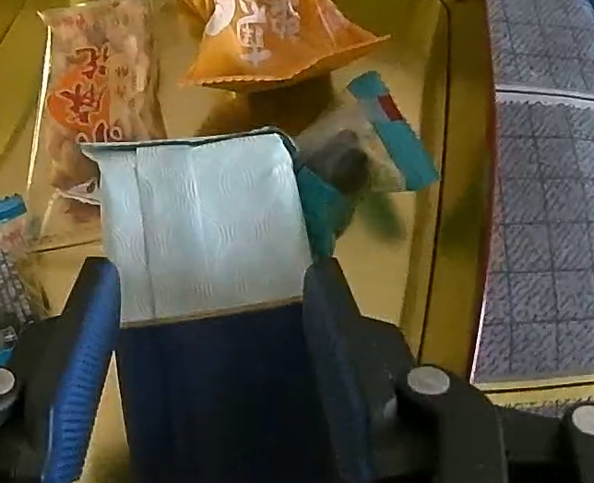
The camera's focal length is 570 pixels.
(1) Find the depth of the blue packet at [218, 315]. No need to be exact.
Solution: Around 14 cm
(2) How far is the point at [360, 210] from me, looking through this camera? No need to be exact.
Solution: Around 18 cm
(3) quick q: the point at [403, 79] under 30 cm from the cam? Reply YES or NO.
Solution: YES
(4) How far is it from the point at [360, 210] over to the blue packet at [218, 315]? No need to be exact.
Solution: Around 6 cm
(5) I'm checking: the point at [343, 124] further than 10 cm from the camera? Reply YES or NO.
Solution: YES
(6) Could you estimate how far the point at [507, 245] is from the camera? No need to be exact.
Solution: Around 18 cm
